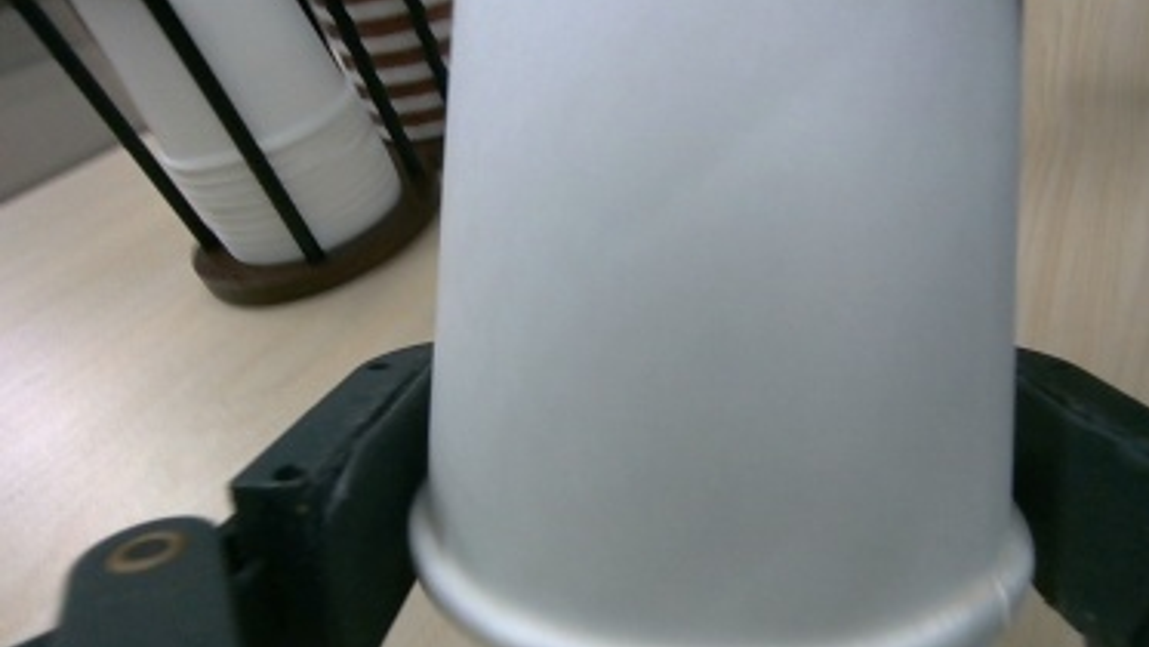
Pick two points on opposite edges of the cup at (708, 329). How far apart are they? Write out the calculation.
True span ≈ 5.7 cm
Endpoints: (438, 329), (1011, 329)
Span in the image = 1011 − 438 = 573 px
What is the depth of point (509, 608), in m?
0.062
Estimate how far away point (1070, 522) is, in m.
0.071
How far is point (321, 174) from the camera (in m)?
0.249
